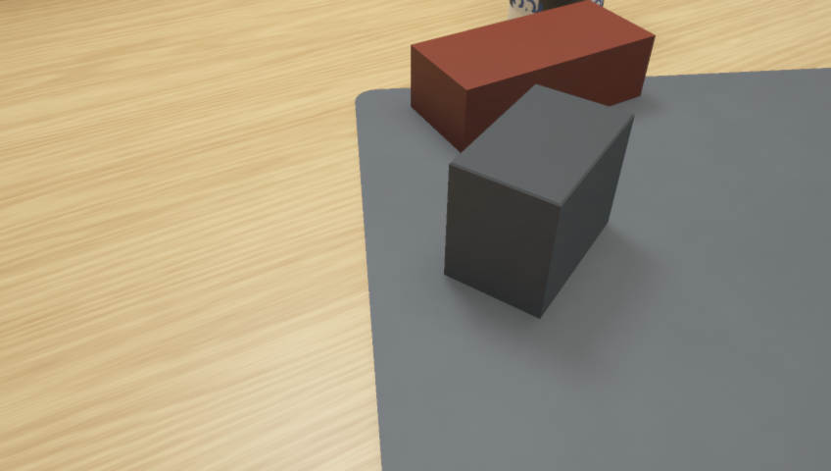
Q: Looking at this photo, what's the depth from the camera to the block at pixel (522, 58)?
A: 15.0 inches.
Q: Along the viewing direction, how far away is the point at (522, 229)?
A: 10.5 inches.
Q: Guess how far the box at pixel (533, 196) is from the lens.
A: 10.0 inches.
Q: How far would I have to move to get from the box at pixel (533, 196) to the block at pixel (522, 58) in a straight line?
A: 6.1 inches.
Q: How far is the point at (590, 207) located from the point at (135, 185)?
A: 9.2 inches.
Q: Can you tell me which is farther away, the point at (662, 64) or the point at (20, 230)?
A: The point at (662, 64).
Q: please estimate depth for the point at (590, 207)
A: 11.5 inches.
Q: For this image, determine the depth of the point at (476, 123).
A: 14.7 inches.
